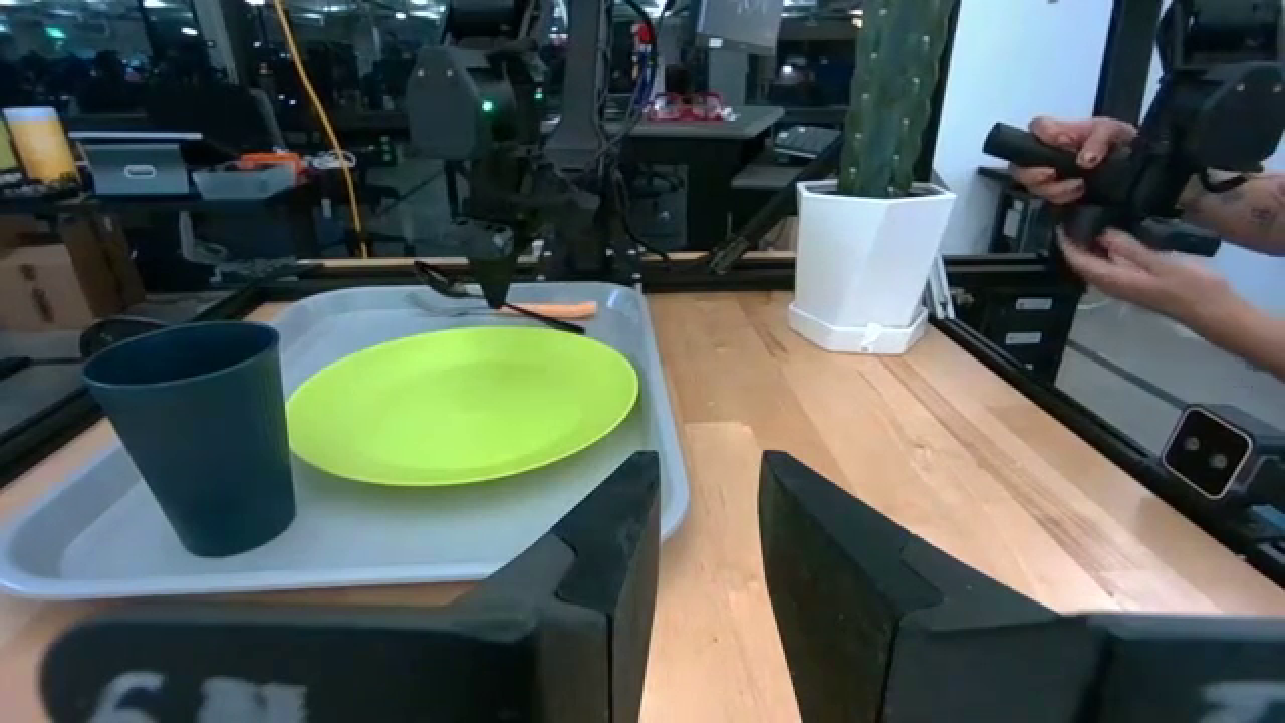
Q1. length the cup @ (185, 382) please
A) 346 mm
B) 119 mm
C) 591 mm
D) 203 mm
A1. B)

Q2. Farther one, the cup @ (185, 382) or the plate @ (462, 404)?
A) the cup
B) the plate
A2. B)

Q3. Determine the distance from the cup @ (185, 382) to the tray @ (372, 535).
A) 65 mm
B) 121 mm
A3. B)

